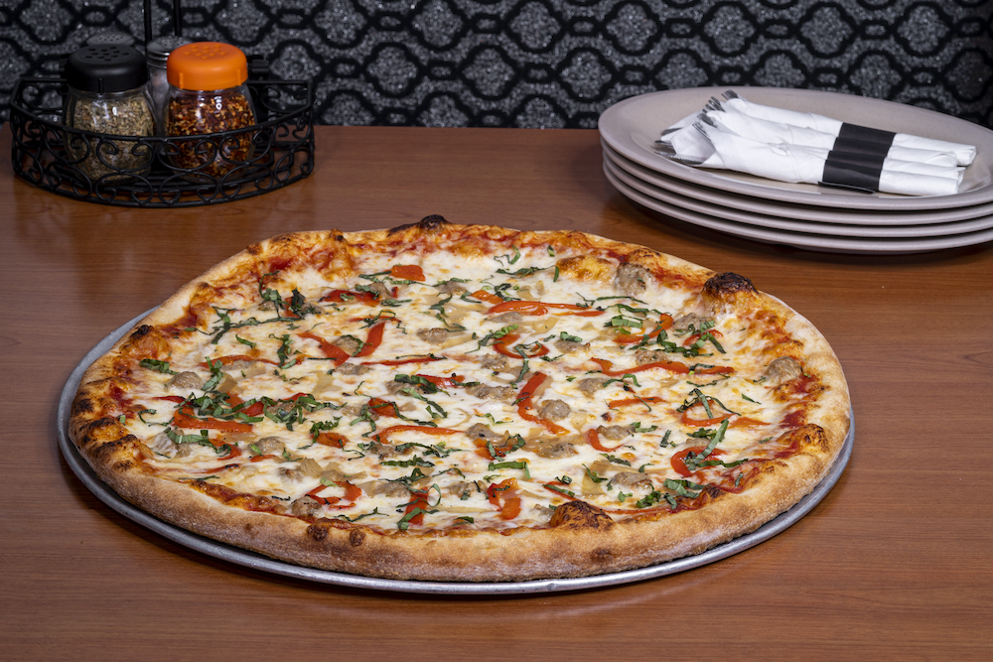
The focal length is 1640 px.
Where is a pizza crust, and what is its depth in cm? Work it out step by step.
Position in the image: (469, 551)
Edge pixels: (70, 426), (844, 438)
Span in the image = √((844 − 70)² + (438 − 426)²) = 774 px
Real span ≈ 40.6 cm
Depth = focal length × real span ÷ span in the image = 1640 × 40.6 ÷ 774 = 86.0 cm
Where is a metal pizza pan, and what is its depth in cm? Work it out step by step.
Position in the image: (383, 583)
Edge pixels: (68, 463), (800, 517)
Span in the image = √((800 − 68)² + (517 − 463)²) = 734 px
Real span ≈ 37.9 cm
Depth = focal length × real span ÷ span in the image = 1640 × 37.9 ÷ 734 = 84.7 cm
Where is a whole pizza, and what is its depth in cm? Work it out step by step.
Position in the image: (463, 407)
Edge pixels: (75, 401), (844, 407)
Span in the image = √((844 − 75)² + (407 − 401)²) = 769 px
Real span ≈ 45.2 cm
Depth = focal length × real span ÷ span in the image = 1640 × 45.2 ÷ 769 = 96.4 cm
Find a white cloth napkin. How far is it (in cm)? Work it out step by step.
Position in the image: (814, 151)
Edge pixels: (665, 130), (963, 172)
Span in the image = √((963 − 665)² + (172 − 130)²) = 301 px
Real span ≈ 22.4 cm
Depth = focal length × real span ÷ span in the image = 1640 × 22.4 ÷ 301 = 122.0 cm
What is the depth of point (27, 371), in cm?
101.0
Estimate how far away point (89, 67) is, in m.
1.218
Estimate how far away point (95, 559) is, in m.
0.848
